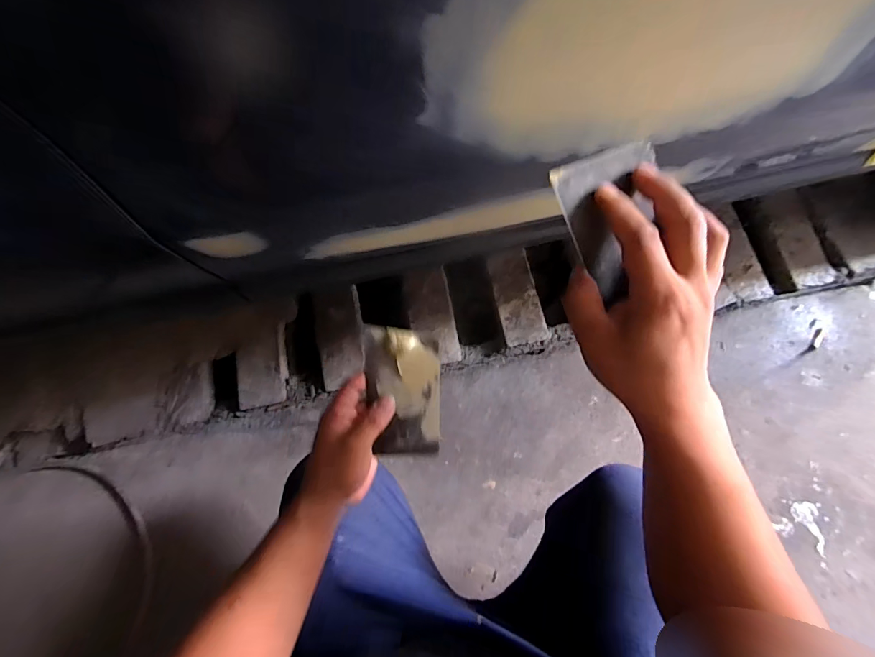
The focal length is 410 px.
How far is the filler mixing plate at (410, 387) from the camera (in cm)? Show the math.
Edge pixels: (402, 328), (402, 454)
Physical size ≈ 12.5 cm
Apparent size = 454 - 328 = 126 px
Distance from the camera = focal length · physical size / apparent size = 410 · 12.5 / 126 = 40.7 cm
